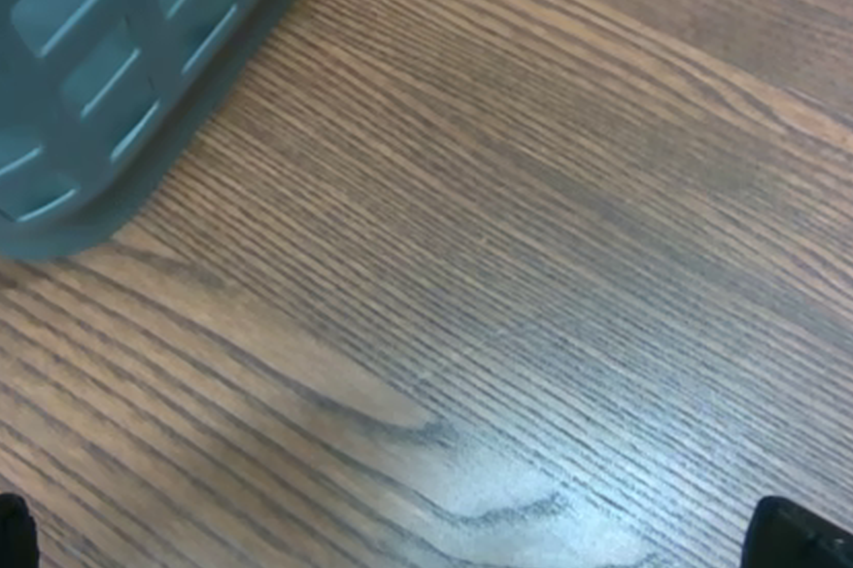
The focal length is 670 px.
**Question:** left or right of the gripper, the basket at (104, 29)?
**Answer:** left

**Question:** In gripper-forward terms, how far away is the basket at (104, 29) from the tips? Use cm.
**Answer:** 7.1 centimeters

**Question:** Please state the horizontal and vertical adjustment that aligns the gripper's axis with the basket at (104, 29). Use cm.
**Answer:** left 5.4 centimeters, up 6.2 centimeters

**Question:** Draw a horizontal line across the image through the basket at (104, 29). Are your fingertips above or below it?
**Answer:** below

